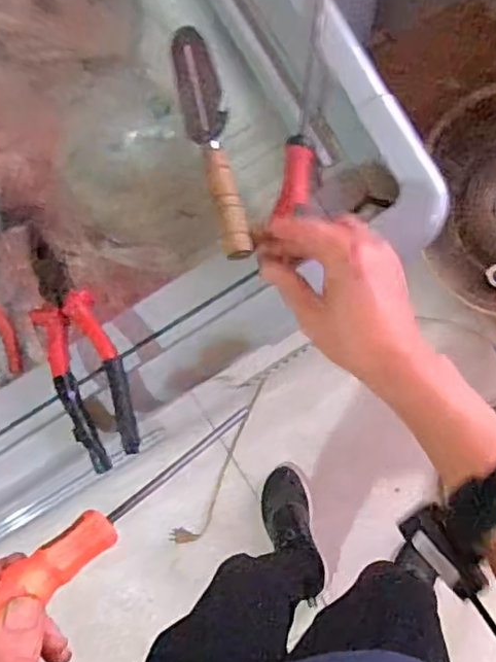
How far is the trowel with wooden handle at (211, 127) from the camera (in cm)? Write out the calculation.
Endpoints: (186, 26), (233, 260)
Actual size ~ 20.0 cm
Size in the image = sqrt((233 - 186)**2 + (260 - 26)**2) = 239 px
Focal length ~ 640 px
Depth = focal length * actual size / size in the image = 640 * 20.0 / 239 = 53.6 cm
